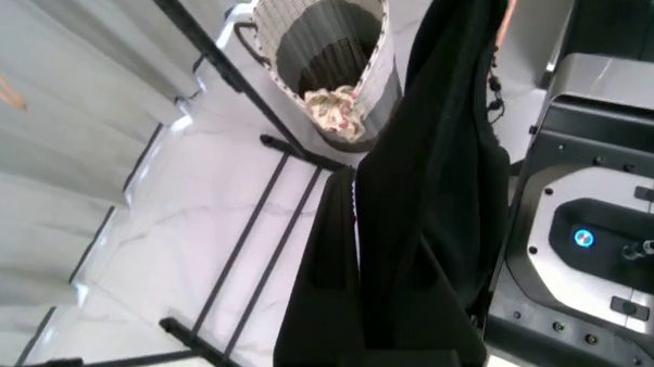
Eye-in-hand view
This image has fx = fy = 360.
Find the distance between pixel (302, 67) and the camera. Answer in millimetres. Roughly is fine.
1179 mm

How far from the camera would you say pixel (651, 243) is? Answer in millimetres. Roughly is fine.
305 mm

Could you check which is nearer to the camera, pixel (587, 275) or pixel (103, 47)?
pixel (587, 275)

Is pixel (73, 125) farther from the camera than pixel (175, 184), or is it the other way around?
pixel (175, 184)

